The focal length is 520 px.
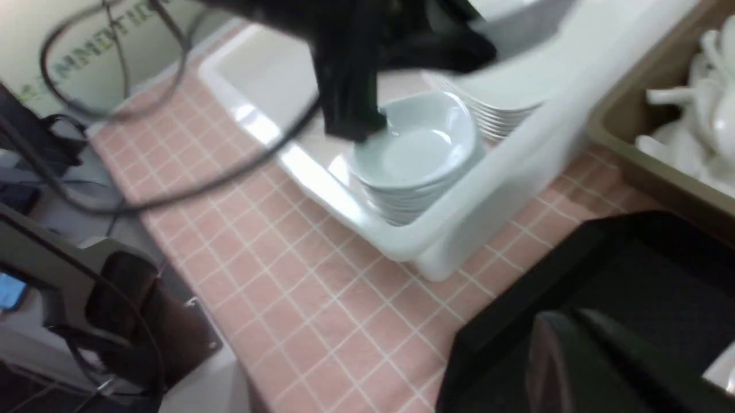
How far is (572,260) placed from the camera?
48.7 centimetres

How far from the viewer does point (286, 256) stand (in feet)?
2.023

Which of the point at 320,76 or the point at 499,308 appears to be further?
the point at 499,308

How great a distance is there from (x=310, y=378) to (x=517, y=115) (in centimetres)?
34.3

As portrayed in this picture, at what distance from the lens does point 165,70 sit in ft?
3.074

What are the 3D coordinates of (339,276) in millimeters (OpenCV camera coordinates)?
(-44, 67, 581)

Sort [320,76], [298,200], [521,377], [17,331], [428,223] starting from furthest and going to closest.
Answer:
[17,331] > [298,200] > [521,377] > [428,223] > [320,76]

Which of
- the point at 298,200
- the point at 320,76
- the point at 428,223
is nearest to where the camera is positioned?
the point at 320,76

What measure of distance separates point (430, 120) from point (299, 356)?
27.8 centimetres

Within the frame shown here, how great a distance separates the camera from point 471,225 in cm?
48.9

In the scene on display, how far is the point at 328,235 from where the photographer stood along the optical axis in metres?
0.615

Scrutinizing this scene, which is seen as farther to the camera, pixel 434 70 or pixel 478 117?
pixel 478 117

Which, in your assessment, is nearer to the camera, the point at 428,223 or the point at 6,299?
the point at 428,223

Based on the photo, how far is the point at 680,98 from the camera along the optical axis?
49.5cm

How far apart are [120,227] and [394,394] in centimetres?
67.3

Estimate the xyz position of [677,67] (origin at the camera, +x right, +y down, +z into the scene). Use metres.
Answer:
(0.297, -0.147, 0.519)

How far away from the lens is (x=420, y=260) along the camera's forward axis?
0.493m

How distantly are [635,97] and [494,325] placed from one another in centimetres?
25.7

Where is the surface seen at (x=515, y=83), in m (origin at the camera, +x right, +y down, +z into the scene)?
(0.148, -0.143, 0.564)

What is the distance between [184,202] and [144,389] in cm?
25.9

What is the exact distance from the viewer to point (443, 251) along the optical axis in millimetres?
487

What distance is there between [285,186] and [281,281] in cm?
13.9

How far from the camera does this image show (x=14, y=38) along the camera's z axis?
2.790ft
